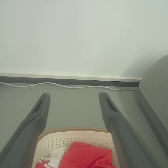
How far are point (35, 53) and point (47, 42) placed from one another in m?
0.086

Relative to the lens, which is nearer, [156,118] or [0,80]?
[156,118]

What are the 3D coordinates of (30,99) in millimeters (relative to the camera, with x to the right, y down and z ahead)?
(-280, 83, 625)

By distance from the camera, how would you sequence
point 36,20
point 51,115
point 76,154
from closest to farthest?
point 76,154, point 36,20, point 51,115

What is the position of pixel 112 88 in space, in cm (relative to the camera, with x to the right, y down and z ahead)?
(18.9, 3.1, 80.3)

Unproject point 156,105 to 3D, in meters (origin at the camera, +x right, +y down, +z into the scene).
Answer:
(0.321, 0.094, 0.549)

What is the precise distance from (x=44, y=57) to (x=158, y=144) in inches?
27.32

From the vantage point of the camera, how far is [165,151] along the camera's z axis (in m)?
0.542

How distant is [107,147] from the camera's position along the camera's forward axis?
0.440 metres

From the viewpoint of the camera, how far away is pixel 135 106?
0.730 metres

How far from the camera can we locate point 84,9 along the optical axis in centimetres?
49.3

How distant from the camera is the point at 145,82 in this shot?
2.051 feet

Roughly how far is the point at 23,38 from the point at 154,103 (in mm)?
662

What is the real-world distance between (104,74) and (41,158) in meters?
0.557

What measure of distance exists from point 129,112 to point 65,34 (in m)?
0.529

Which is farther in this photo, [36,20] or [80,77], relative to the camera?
[80,77]

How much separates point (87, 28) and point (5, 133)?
57.3cm

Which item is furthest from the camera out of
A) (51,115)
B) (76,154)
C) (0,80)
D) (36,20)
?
(0,80)

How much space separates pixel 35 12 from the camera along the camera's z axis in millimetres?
472

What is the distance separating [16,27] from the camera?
19.58 inches

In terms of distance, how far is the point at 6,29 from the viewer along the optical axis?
0.498 m

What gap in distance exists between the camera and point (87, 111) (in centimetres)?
63.6

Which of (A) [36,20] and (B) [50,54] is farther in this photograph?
(B) [50,54]
